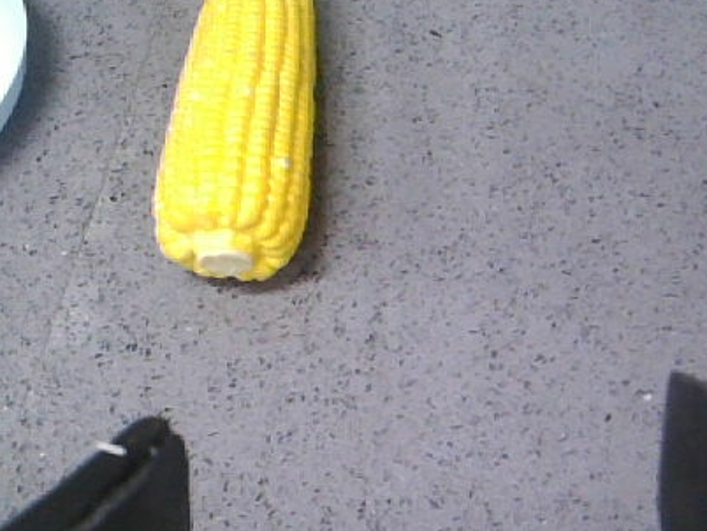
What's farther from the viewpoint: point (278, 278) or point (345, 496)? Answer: point (278, 278)
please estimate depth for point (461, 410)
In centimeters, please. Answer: 27.8 cm
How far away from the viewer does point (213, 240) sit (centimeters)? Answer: 28.2 cm
